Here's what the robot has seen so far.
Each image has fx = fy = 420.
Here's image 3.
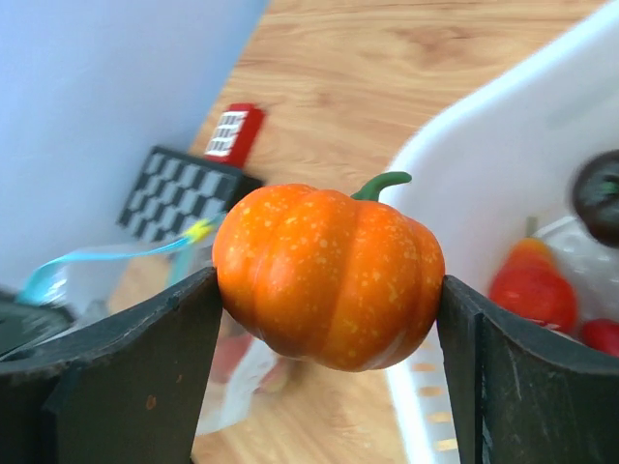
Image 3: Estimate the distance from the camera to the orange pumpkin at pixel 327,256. 113 millimetres.
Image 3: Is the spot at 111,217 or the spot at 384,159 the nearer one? The spot at 384,159.
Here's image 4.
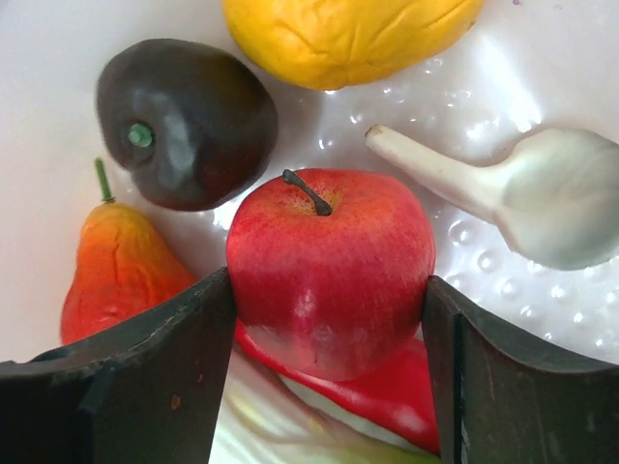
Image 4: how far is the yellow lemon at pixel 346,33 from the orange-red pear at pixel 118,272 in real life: 128 millimetres.
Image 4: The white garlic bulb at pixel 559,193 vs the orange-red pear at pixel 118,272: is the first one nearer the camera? Yes.
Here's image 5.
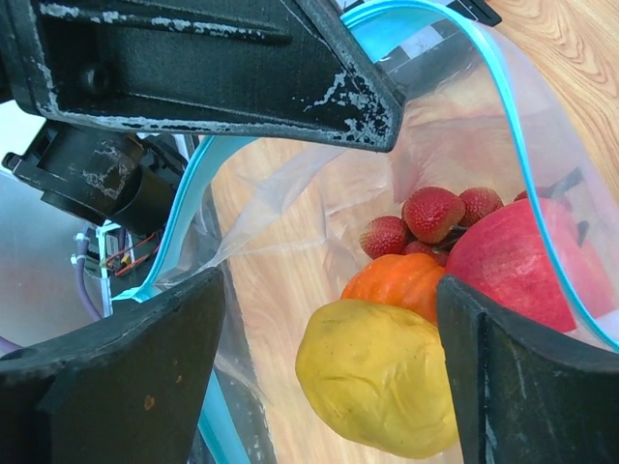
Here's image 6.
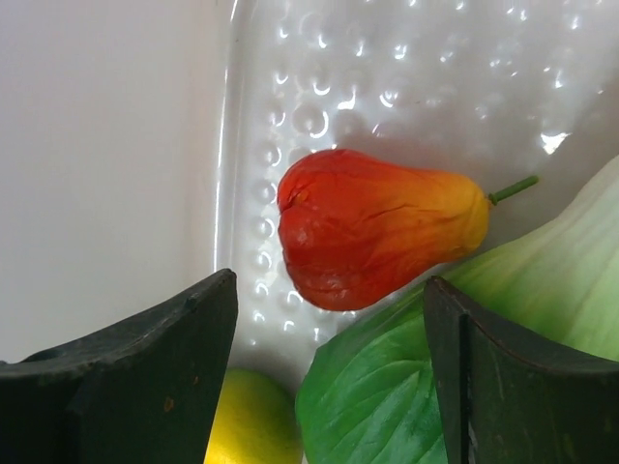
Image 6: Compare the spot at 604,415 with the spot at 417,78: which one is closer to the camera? The spot at 604,415.
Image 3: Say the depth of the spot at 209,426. 342 millimetres.
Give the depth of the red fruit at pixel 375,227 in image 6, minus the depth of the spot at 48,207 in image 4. -91 millimetres.
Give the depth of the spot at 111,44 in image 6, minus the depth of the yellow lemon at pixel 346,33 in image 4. 83 millimetres.
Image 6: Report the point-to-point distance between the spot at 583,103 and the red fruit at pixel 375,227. 88 millimetres.
